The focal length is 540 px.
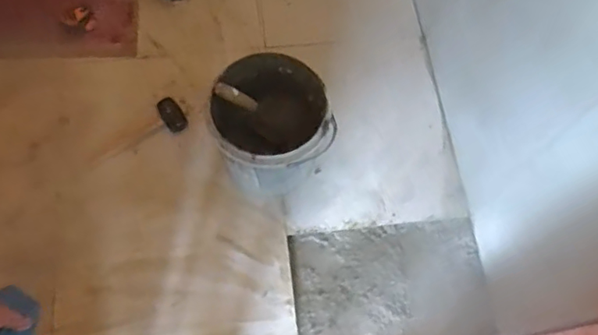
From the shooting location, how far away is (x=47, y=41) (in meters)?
1.670

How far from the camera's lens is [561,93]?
1306mm

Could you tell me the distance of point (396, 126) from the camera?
1589 millimetres

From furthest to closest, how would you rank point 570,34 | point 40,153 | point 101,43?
point 101,43 → point 40,153 → point 570,34

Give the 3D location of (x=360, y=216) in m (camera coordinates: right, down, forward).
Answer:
(0.166, 0.135, 1.475)

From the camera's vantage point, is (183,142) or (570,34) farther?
(183,142)

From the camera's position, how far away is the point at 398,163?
1.550m

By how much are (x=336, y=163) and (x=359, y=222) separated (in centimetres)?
17.9

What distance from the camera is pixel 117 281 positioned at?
4.570ft

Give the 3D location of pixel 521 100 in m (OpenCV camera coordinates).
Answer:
(0.574, -0.175, 1.406)

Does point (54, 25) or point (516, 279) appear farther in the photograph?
point (54, 25)

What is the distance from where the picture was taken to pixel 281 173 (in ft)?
4.481

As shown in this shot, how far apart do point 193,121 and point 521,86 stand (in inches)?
35.39

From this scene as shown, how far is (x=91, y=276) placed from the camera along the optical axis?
54.60 inches

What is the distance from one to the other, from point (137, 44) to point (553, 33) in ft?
3.748

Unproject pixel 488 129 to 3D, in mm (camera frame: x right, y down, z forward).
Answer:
(522, -104, 1498)

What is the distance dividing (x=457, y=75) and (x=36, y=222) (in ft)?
4.000

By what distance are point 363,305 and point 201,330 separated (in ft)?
1.381

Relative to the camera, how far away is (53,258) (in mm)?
1385

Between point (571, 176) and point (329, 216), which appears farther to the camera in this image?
point (329, 216)

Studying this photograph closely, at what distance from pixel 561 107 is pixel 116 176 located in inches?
45.33

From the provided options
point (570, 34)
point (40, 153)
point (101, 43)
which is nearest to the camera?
point (570, 34)

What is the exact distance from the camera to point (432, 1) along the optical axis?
1642mm
